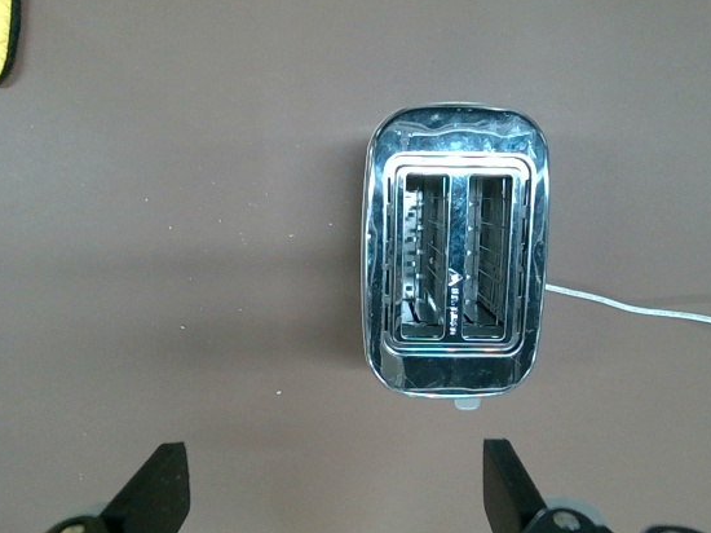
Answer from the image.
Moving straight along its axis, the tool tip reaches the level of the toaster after 26 centimeters.
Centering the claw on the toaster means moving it 9 centimeters right and 3 centimeters up.
